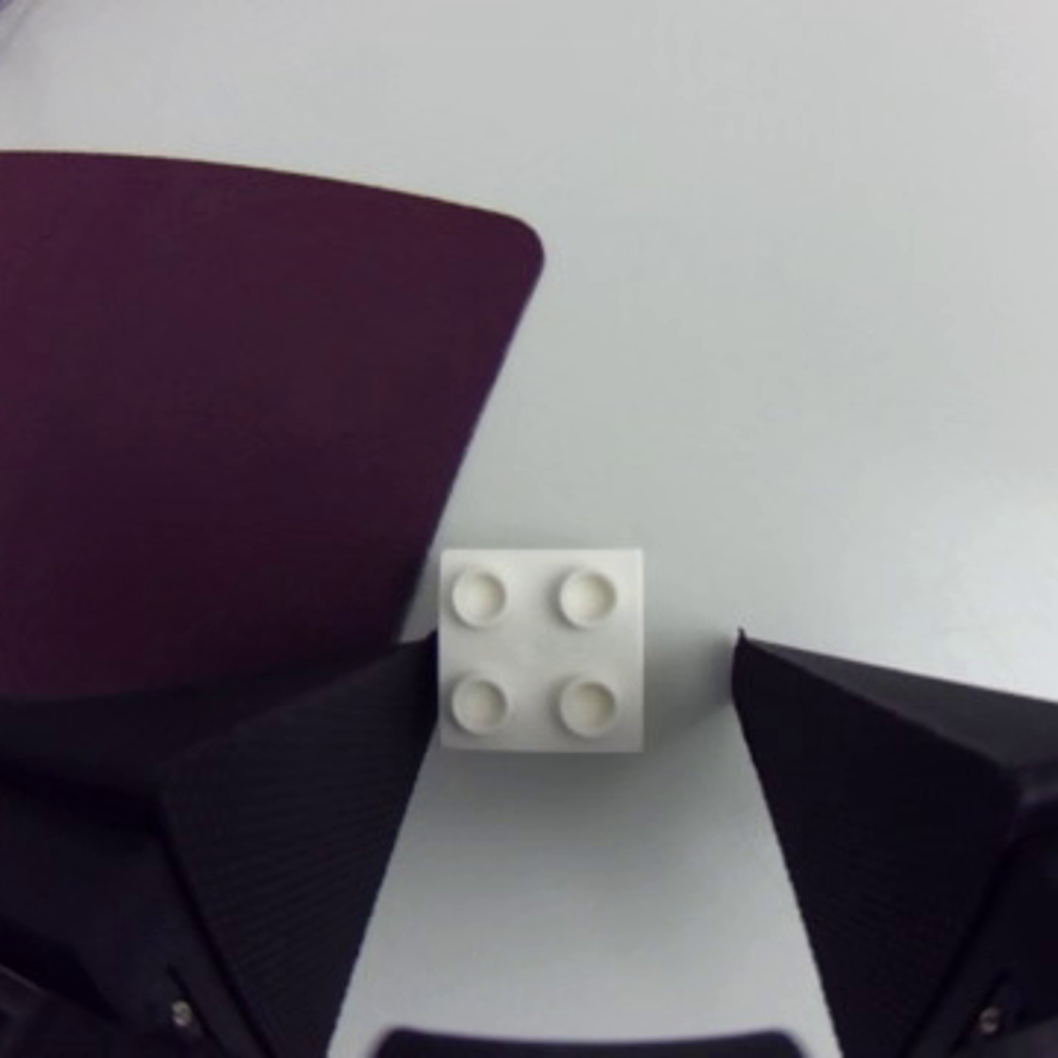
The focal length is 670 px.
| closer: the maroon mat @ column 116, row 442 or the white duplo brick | white duplo brick |
